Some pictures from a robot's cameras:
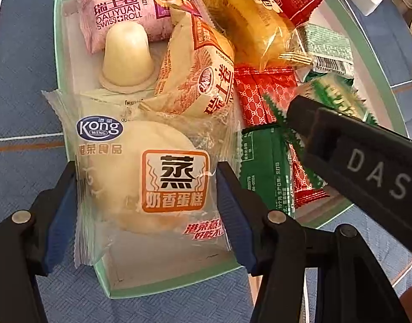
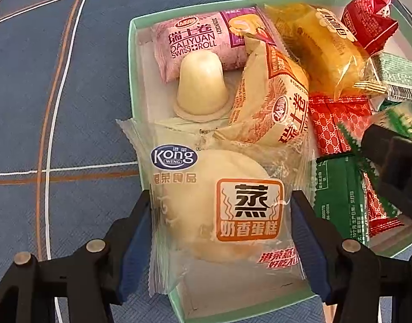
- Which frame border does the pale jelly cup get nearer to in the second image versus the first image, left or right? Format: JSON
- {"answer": "right"}
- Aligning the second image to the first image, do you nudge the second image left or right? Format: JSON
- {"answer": "left"}
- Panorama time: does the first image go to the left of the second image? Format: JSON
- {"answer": "no"}
